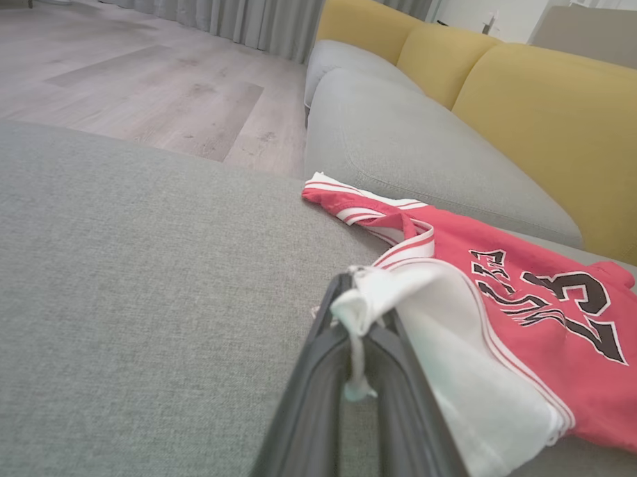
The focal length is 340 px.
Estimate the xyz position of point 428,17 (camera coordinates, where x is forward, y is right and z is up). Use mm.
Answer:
(3071, 996, 2027)

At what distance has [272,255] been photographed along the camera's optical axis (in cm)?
24.7

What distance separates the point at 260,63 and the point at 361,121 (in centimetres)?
231.2

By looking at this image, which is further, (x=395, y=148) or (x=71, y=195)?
(x=395, y=148)

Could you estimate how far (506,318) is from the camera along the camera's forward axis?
0.231 meters

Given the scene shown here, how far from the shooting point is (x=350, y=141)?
2.227 feet

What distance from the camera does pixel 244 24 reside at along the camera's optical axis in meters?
3.182

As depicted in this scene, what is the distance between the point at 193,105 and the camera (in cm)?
157.6

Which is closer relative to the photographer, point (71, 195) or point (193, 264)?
point (193, 264)

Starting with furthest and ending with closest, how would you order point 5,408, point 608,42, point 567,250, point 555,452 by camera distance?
point 608,42, point 567,250, point 555,452, point 5,408

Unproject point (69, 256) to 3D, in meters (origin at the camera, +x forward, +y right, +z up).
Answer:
(0.204, -0.141, -0.010)

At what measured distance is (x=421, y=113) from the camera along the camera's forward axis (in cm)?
97.4

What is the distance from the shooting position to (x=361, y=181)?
1.893 ft

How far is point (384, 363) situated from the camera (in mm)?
70

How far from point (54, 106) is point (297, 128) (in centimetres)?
93.1

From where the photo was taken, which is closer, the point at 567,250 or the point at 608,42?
the point at 567,250

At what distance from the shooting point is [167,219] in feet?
0.837

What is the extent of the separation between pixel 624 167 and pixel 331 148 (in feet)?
2.057

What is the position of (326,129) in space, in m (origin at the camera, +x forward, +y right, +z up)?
(0.842, 0.021, 0.265)

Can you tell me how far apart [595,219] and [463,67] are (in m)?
1.090

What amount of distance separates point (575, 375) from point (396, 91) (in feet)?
3.707

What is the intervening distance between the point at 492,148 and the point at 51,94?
1.488 meters

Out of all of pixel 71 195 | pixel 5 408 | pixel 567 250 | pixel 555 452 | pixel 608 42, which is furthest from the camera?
pixel 608 42
